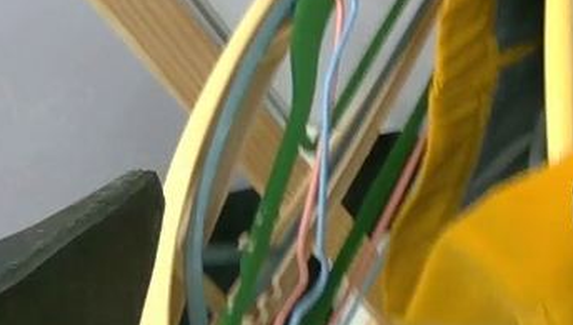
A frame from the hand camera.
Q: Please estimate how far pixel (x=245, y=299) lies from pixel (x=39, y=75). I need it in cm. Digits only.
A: 59.8
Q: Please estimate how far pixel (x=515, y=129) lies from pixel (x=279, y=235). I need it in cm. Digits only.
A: 14.0
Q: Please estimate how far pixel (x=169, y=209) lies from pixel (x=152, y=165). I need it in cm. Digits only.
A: 65.9
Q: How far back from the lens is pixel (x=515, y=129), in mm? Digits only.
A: 385
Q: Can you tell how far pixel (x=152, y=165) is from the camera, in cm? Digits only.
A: 98.7
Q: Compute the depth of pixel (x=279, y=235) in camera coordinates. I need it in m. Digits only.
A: 0.373
